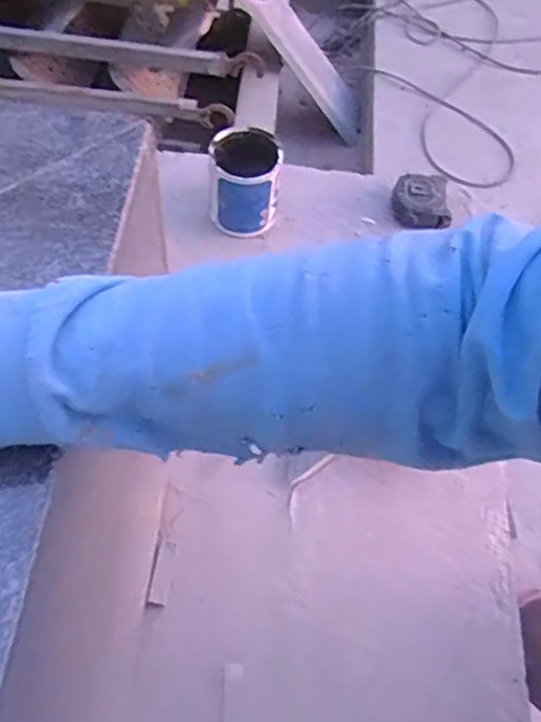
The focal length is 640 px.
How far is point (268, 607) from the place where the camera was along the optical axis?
70.4cm

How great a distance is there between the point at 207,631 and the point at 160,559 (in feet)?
0.29

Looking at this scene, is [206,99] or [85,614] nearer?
[85,614]

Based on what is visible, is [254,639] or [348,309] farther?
[254,639]

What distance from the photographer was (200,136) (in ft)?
6.42

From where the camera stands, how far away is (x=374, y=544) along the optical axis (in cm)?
74.9

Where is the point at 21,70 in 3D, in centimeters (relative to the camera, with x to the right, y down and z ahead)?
(-76.8, -89.4, 187.2)

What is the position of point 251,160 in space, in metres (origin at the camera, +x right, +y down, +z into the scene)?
(-0.027, -0.285, 0.890)

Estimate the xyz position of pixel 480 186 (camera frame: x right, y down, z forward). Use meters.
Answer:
(0.612, -0.511, 1.857)

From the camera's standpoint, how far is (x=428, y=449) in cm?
31.1

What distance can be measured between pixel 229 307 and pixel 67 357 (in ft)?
0.23

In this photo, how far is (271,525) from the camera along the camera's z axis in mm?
742

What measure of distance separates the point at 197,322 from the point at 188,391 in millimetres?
31

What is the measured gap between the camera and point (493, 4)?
94.93 inches

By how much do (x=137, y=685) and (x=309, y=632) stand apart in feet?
0.60

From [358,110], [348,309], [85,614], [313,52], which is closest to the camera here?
[348,309]

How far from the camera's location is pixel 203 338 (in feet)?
0.86

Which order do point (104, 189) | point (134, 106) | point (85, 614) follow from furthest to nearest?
point (134, 106), point (85, 614), point (104, 189)

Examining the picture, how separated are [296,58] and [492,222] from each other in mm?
1938

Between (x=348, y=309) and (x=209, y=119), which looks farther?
(x=209, y=119)

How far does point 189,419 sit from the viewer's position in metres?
0.29

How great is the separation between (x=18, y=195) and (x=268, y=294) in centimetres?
20.0

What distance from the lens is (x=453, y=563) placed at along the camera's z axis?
74.8cm
